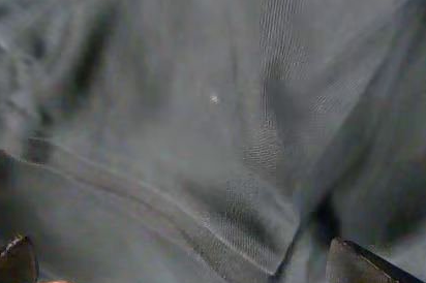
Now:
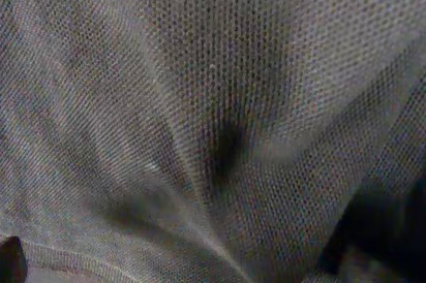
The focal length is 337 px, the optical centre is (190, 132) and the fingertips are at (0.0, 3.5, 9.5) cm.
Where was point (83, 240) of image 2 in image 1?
[138, 165]
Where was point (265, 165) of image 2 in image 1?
[295, 98]
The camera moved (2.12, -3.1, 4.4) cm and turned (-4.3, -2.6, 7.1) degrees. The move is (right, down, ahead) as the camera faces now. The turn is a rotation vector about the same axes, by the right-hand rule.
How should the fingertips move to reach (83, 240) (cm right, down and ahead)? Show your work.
Same point in image 1: (138, 165)
Lens distortion: small
Without the rotation = (138, 165) rotated by (4.3, 2.6, -7.1) degrees = (157, 145)
Shift in y = 145 - 240 = -95 px
Pixels from centre = 145 - 132 = 13 px
Depth = (focal length * move down - pixels from centre * move ahead) / shift = (337 * (-3.1) - 13 * 4.4) / (-95) = (-1044.7 - 57.2) / (-95) = -1101.9 / (-95) = 11.6 cm
Right of the camera = (x - centre x) * depth / focal length = (83 - 190) * 11.6 / 337 = -3.7 cm
Down from the camera = (y - centre y) * depth / focal length = (240 - 132) * 11.6 / 337 = 3.7 cm
Offset = (right, down, depth) - fingertips = (-3.7, 3.7, 11.6) - (0.0, 3.5, 9.5) = (-3.7, 0.2, 2.1) cm
Between the fingers? no
